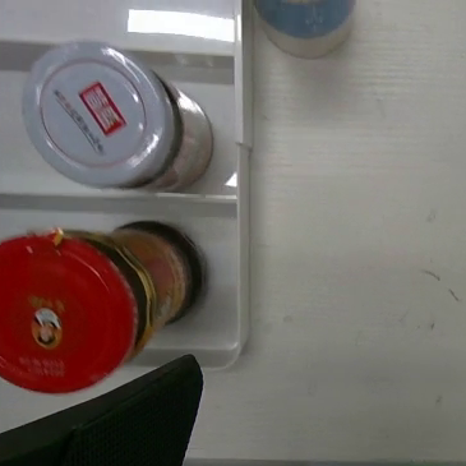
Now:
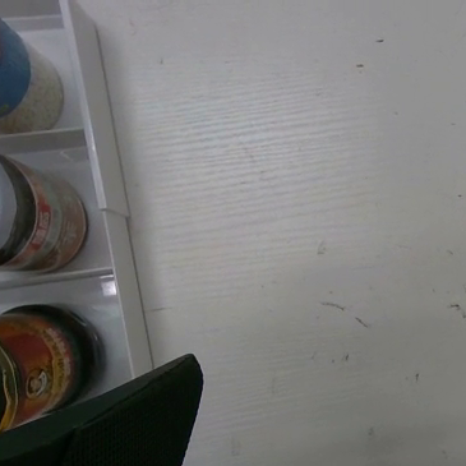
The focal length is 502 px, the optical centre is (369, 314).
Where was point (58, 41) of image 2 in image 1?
out of view
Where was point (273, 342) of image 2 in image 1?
[366, 298]
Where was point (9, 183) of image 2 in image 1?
[171, 110]
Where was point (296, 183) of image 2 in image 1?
[421, 145]
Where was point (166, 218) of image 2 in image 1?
[287, 157]
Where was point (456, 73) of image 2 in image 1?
out of view
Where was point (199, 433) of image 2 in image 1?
[280, 368]
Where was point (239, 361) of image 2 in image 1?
[330, 310]
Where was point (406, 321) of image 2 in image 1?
out of view
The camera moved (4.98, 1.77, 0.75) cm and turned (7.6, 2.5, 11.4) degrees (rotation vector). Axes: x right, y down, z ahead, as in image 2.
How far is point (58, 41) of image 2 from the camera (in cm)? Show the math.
Match in image 1: out of view, so can't triangulate
Depth ~ 30.2 cm
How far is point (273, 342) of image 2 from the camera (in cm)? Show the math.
Match in image 1: (366, 298)
Lens distortion: small
Without the rotation = (366, 298) rotated by (-7.6, -2.5, -11.4) degrees = (348, 367)
Disparity in x = 348 - 273 = 75 px
Pixels from centre = 348 - 369 = -21 px
Depth = (focal length * move right - pixels from centre * move ahead) / disparity = (502 * 4.98 - (-21) * 0.75) / 75 = (2499.96 - (-15.75)) / 75 = 2515.71 / 75 = 33.5 cm
